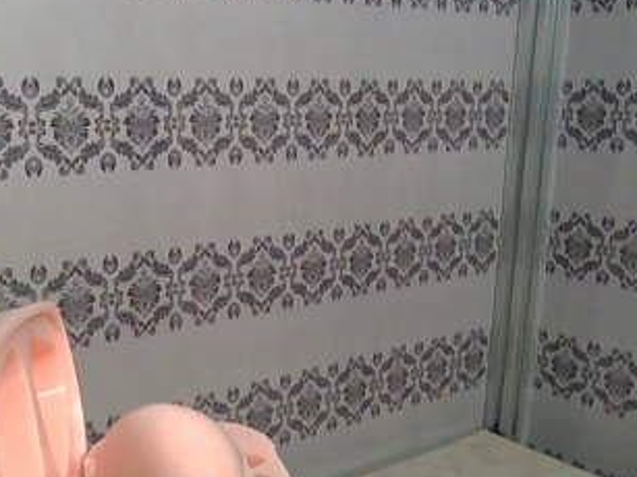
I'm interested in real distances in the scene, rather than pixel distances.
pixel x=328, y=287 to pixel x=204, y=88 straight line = 9.1 in
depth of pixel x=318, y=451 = 31.4 in
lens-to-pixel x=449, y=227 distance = 34.4 in
